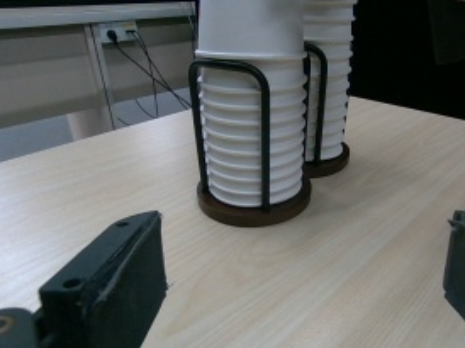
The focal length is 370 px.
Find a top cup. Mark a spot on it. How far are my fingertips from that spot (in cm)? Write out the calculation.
Where the fingertips would meet: at (308, 224), depth ≈ 11.2 cm
Top cup: at (248, 29), depth ≈ 24.1 cm
Forward = object depth − fingertip depth = 24.1 − 11.2 = 12.9 cm
Right of the fingertips ≈ -2.7 cm
Down from the fingertips ≈ -12.0 cm
Total distance = √(forward² + right² + down²) = √(12.9² + (-2.7)² + (-12.0)²) = 17.8 cm
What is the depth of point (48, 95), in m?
1.319
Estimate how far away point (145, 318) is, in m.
0.085
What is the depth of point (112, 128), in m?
1.490
